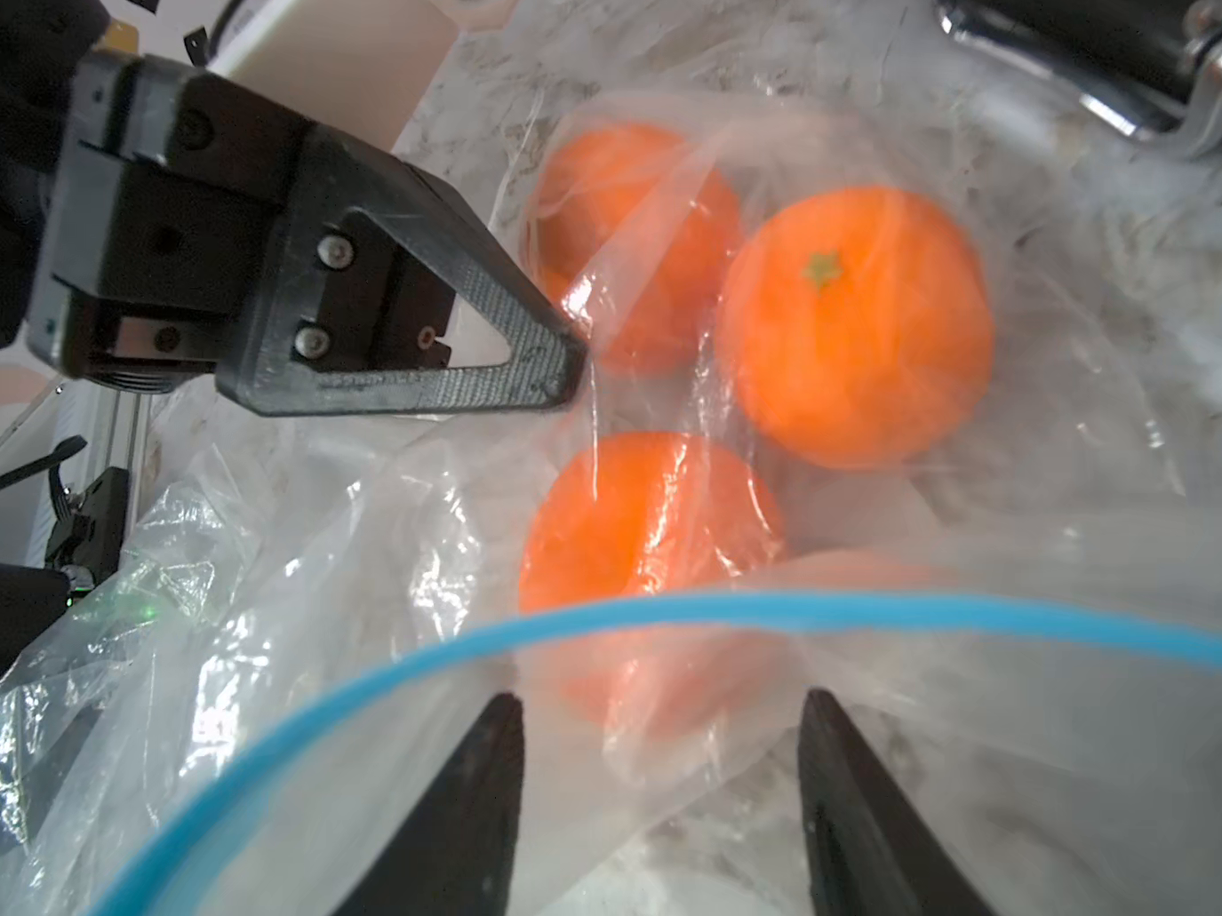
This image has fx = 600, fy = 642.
Query: Which of the blue zip strip or the orange @ (x=854, y=325) sits with a smaller gap to the image's lower border?
Result: The blue zip strip.
Query: If you scatter-plot the objects' pixel coordinates on matplotlib's default y-up axes without inverting them, which of the blue zip strip or the orange @ (x=854, y=325) is plotted higher?
Result: The blue zip strip.
